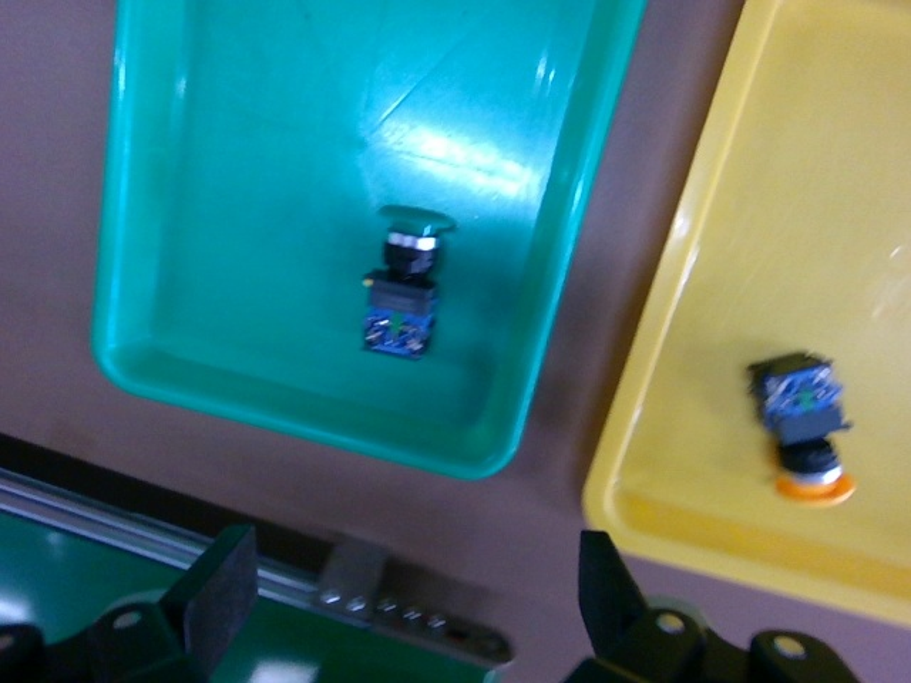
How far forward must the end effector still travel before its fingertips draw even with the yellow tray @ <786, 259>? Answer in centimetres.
14.4
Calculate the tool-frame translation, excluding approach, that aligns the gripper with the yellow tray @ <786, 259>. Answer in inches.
7.5 to the right; 3.5 up
